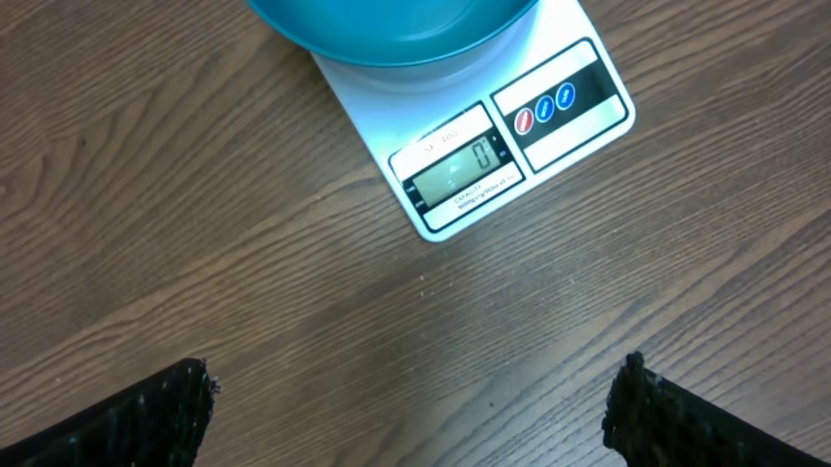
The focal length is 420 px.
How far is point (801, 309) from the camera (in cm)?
26.7
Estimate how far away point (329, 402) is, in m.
0.288
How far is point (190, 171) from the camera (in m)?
0.289
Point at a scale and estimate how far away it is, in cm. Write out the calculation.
Position in the image: (481, 121)
Edges: (372, 152), (591, 25)
Span in the image = √((591 − 372)² + (152 − 25)²) = 253 px
Physical span ≈ 15.0 cm
Distance from the camera = focal length × physical span / span in the image = 420 × 15.0 / 253 = 24.9 cm
